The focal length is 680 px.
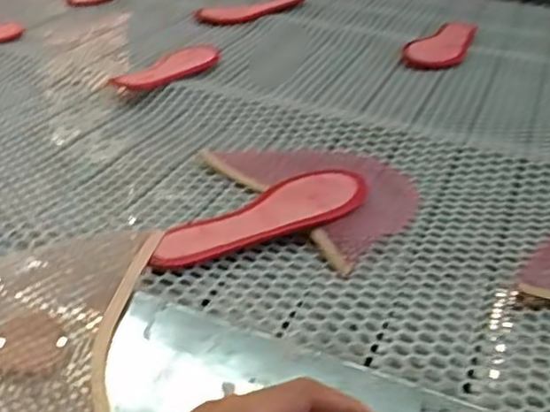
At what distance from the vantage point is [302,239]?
59.5cm

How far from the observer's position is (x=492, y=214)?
665 mm

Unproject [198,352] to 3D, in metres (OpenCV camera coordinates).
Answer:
(-0.050, 0.096, 0.445)

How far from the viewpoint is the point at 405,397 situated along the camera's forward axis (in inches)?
16.10

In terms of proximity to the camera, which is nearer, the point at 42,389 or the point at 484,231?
the point at 42,389

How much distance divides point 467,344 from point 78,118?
532 mm

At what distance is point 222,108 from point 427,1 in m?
0.651

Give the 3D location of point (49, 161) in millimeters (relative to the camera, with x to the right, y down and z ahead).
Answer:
(-241, -48, 715)

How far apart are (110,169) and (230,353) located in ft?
1.085

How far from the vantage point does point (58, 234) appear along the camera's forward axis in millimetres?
580

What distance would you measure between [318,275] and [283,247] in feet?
0.145

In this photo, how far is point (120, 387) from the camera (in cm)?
43.3

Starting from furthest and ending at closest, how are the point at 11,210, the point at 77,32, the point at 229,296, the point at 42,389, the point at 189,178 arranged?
the point at 77,32 → the point at 189,178 → the point at 11,210 → the point at 229,296 → the point at 42,389

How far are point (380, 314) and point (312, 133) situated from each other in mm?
315

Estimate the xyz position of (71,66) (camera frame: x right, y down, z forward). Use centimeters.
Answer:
(-29.3, -20.1, 96.7)

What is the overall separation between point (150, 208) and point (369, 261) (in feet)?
0.702

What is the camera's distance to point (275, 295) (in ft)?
1.749

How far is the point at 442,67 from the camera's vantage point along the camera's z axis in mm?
981

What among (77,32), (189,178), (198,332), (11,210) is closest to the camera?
(198,332)

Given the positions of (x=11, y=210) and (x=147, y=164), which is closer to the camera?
(x=11, y=210)

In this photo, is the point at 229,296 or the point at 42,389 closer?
the point at 42,389

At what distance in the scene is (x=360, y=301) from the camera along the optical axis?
0.534m

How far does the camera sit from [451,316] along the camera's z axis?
20.64 inches
